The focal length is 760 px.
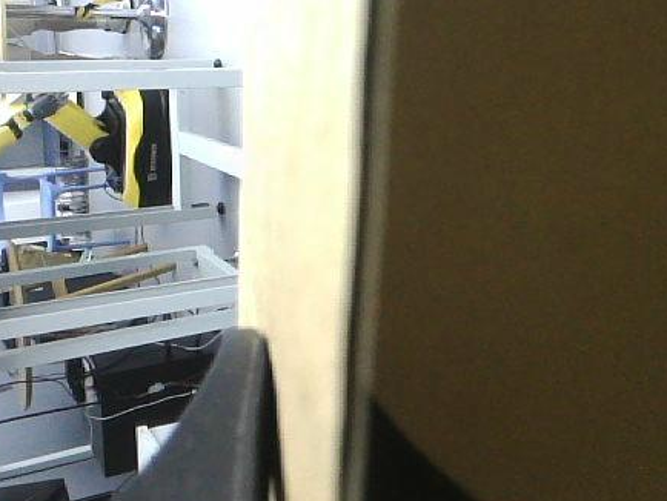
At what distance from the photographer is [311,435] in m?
0.09

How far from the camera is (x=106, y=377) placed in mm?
2112

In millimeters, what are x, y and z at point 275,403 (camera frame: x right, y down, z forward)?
(-7, 19, 98)

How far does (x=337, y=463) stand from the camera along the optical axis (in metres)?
0.08

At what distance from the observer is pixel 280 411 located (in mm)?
103

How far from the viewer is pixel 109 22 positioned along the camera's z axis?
256.3cm

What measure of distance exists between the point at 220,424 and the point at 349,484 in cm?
1.8

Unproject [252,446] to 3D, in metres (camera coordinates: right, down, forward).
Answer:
(-0.009, 0.021, 0.084)

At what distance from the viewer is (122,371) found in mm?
2128

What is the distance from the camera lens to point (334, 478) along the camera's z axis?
0.08 m

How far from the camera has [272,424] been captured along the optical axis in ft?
0.32

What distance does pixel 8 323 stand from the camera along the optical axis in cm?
135.6

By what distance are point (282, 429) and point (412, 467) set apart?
2.8 centimetres

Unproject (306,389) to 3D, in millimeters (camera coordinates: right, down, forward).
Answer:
(-3, 17, 96)
